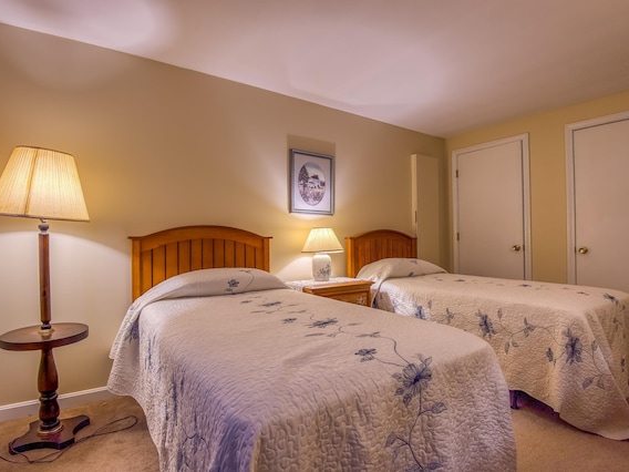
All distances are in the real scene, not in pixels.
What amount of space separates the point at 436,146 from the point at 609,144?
5.39 ft

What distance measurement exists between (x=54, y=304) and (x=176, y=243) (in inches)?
29.1

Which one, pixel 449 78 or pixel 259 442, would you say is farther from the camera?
pixel 449 78

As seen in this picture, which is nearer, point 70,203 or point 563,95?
point 70,203

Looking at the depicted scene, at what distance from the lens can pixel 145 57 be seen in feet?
7.65

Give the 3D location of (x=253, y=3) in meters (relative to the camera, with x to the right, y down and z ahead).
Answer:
(-0.31, -1.19, 1.78)

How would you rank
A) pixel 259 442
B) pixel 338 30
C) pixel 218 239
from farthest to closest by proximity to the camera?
pixel 218 239, pixel 338 30, pixel 259 442

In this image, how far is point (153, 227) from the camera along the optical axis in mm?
2346

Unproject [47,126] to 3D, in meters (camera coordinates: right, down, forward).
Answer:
(-1.55, -0.63, 2.06)

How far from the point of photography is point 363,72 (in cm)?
248

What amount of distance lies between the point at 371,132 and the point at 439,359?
9.33ft

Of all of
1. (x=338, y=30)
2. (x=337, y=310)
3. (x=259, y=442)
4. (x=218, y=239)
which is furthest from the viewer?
(x=218, y=239)

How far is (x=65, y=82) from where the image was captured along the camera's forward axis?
6.91 feet

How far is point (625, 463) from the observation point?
1.45 m

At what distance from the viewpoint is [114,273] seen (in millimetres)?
2216

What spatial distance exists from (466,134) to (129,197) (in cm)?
350

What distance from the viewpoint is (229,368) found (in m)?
0.95

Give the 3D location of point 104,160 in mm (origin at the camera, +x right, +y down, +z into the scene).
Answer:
(-1309, -474, 2203)

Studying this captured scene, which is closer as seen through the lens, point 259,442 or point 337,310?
point 259,442

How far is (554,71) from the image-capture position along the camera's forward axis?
7.97 feet

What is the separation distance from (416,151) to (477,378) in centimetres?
320

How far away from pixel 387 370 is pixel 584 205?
3098mm

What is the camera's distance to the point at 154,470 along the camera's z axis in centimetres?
151
